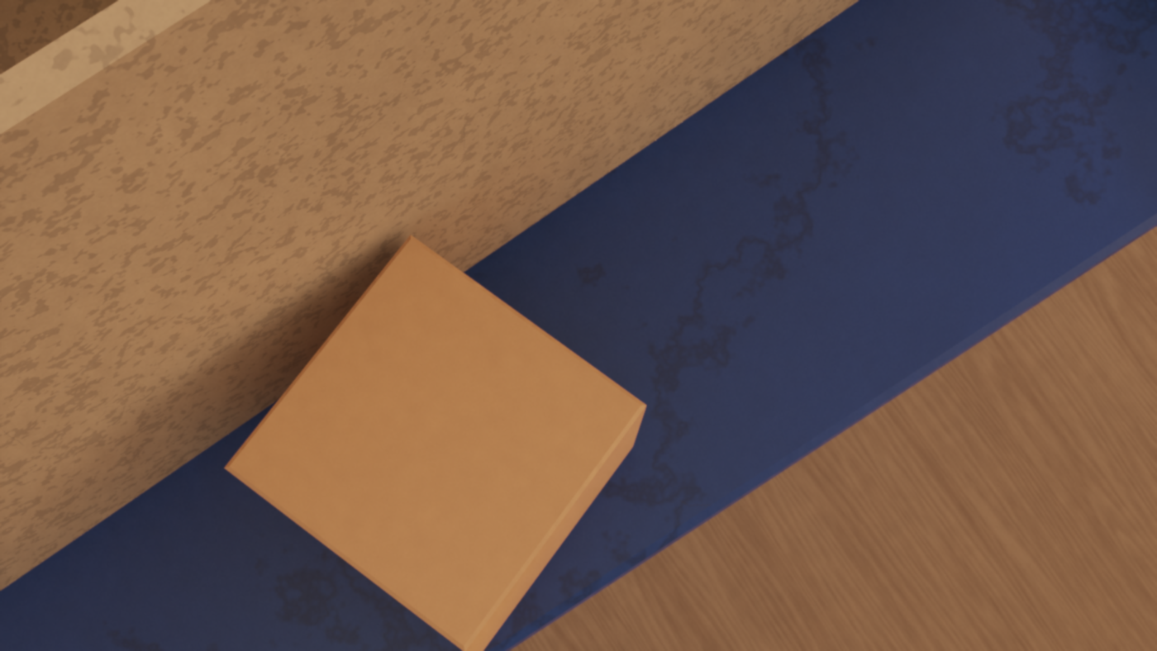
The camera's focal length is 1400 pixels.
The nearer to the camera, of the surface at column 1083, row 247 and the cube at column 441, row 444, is the cube at column 441, row 444.
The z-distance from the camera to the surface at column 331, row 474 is 26.7 cm.
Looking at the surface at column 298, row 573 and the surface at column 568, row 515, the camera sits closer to the surface at column 568, row 515.
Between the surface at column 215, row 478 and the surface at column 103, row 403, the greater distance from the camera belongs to the surface at column 215, row 478.
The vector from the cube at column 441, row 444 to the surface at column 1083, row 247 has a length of 16.9 cm.
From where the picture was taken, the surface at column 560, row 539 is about 30.5 cm away.
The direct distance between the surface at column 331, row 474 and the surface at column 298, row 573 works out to 6.2 cm.
